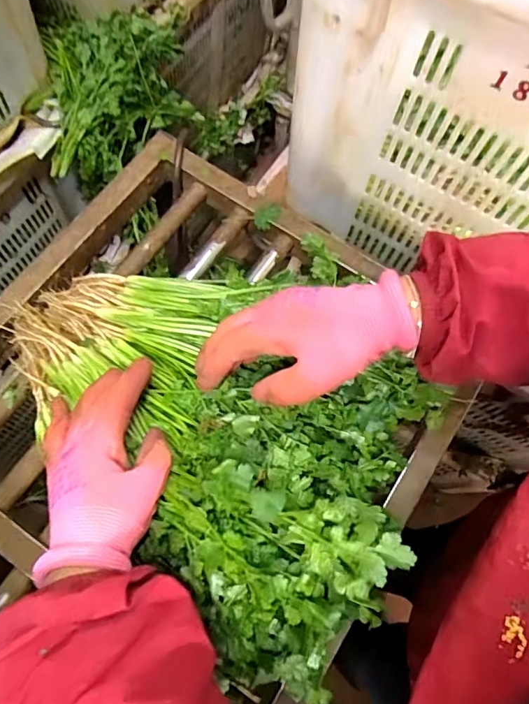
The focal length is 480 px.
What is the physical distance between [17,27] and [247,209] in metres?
0.395

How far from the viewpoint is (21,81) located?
0.651m

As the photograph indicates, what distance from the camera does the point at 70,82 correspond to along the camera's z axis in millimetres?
679

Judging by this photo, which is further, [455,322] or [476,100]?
[476,100]

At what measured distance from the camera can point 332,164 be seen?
520 mm

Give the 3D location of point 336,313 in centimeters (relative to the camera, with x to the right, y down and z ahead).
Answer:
(4.9, -2.6, 32.9)

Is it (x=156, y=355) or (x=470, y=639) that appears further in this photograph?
(x=156, y=355)

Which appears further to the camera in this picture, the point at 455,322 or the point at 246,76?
the point at 246,76

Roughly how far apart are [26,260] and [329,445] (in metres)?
0.650

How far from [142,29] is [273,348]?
63.4cm

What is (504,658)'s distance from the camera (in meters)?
0.200

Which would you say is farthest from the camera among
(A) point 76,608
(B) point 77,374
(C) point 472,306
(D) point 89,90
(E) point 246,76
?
(E) point 246,76

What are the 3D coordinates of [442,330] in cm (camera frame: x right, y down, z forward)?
(11.6, -1.4, 31.6)

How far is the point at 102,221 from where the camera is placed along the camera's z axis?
1.727 ft

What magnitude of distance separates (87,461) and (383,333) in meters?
0.217

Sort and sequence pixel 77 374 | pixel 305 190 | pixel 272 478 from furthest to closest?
pixel 305 190, pixel 77 374, pixel 272 478

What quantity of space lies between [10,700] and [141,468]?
143 millimetres

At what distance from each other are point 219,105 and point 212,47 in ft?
0.497

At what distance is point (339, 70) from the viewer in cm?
41.8

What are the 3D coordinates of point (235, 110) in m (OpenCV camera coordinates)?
(-0.072, -0.588, 1.185)

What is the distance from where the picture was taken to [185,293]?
0.459 metres

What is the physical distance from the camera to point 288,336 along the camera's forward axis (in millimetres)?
335

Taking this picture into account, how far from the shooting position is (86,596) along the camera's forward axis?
0.245 meters
